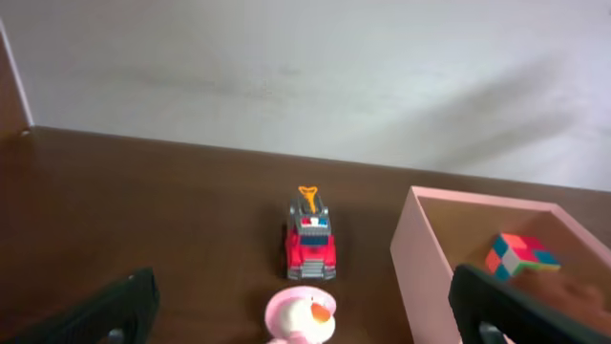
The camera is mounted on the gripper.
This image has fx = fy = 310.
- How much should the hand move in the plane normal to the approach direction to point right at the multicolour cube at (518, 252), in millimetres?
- Right: 256 mm and down: 176 mm
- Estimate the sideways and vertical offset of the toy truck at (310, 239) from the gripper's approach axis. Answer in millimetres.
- Right: 5 mm and down: 141 mm
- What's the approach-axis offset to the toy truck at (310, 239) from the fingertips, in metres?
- 0.200 m
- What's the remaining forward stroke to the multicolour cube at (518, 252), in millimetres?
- 219 mm
